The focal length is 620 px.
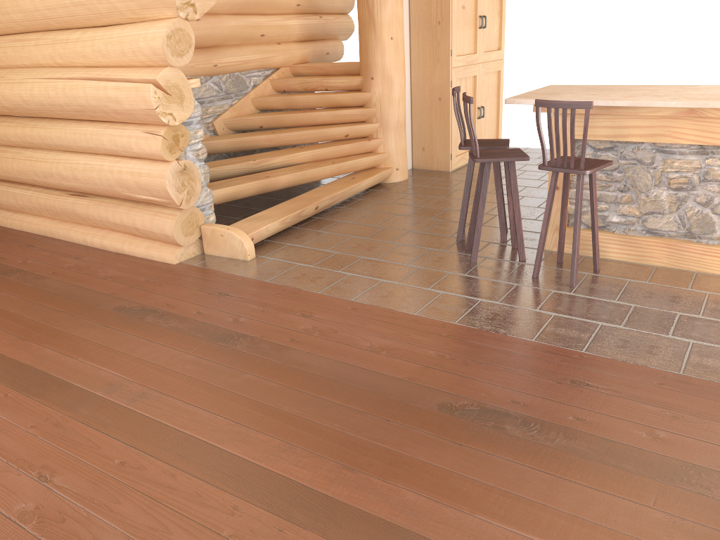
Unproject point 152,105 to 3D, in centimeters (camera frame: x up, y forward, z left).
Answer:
(129, 492, 163)

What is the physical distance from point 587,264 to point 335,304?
206cm

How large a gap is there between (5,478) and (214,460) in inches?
37.0

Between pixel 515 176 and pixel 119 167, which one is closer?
pixel 515 176

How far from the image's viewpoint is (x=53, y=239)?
6.32 m

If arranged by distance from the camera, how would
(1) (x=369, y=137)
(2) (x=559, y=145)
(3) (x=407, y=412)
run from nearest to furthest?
(3) (x=407, y=412) < (2) (x=559, y=145) < (1) (x=369, y=137)

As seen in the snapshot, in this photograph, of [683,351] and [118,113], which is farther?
[118,113]

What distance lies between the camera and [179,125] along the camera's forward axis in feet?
17.1

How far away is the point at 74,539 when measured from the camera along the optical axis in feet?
8.09

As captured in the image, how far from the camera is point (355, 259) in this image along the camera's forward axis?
532 centimetres

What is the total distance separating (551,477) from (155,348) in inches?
99.2

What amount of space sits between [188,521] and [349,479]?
2.23ft

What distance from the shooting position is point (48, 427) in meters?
3.20

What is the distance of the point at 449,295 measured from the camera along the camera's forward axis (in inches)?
178

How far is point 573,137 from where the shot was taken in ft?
13.7

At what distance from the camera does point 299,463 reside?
9.29 ft

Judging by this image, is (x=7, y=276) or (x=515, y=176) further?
(x=7, y=276)

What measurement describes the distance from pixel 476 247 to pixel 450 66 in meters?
3.68

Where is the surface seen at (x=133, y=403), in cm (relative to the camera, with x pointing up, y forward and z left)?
(-72, 337, 122)

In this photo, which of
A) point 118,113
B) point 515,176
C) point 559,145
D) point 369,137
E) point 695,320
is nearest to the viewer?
point 695,320

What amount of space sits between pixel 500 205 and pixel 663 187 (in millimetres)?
1294

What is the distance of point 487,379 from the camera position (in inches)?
135

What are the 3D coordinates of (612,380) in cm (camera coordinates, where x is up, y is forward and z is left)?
(-59, 335, -136)
